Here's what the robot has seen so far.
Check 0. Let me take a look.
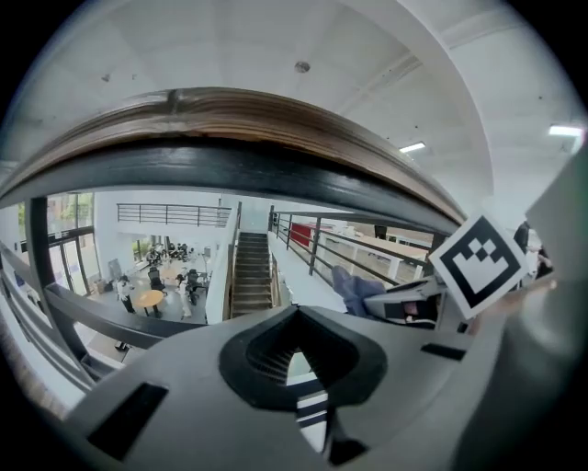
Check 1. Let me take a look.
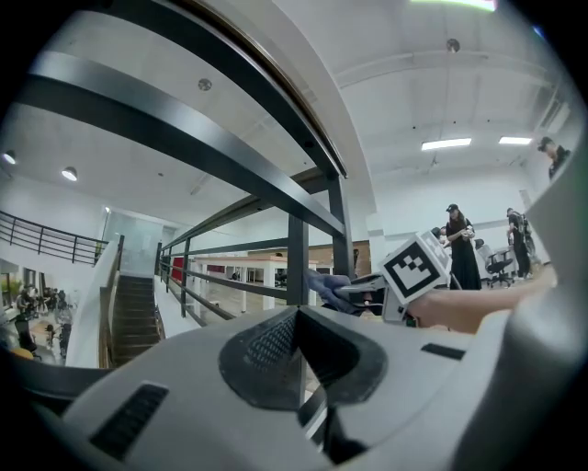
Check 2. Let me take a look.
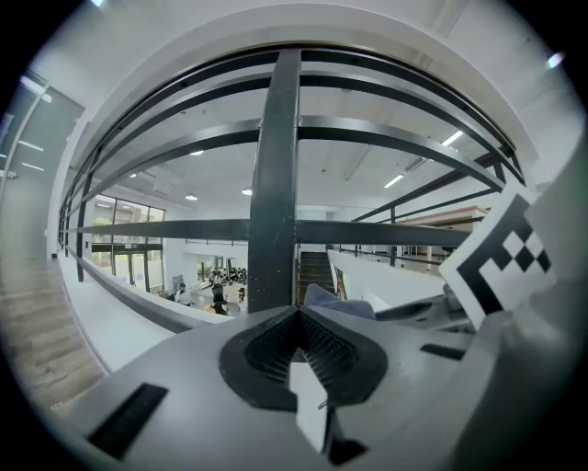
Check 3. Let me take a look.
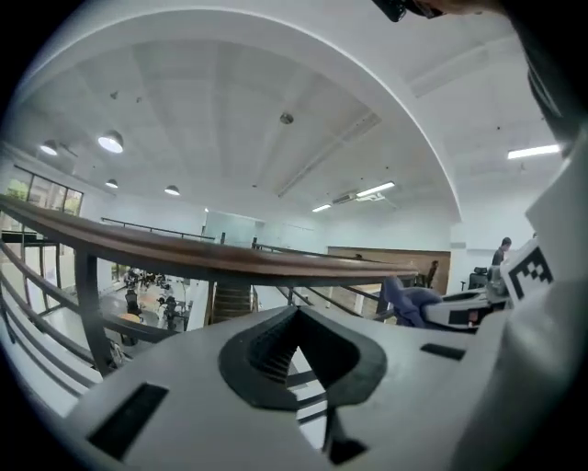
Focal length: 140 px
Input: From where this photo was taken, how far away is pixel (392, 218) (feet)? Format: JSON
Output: {"answer_ft": 14.4}
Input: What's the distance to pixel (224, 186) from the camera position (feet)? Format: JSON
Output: {"answer_ft": 18.6}
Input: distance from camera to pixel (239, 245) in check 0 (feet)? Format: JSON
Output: {"answer_ft": 17.6}
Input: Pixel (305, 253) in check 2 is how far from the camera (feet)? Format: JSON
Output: {"answer_ft": 20.7}
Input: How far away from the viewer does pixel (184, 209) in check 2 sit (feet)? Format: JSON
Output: {"answer_ft": 22.0}
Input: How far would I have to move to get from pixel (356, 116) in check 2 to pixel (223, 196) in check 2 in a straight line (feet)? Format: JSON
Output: {"answer_ft": 22.5}
